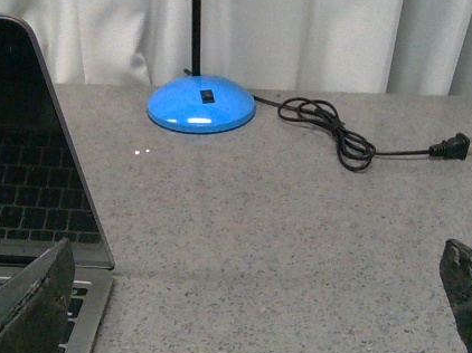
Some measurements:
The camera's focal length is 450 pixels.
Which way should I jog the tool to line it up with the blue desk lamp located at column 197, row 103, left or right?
left
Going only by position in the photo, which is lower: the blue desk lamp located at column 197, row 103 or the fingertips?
the fingertips
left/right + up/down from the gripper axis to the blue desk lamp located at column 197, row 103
left by 2.7 centimeters, down by 15.2 centimeters
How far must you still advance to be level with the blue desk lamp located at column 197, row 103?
42.2 centimeters
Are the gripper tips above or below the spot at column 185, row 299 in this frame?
above
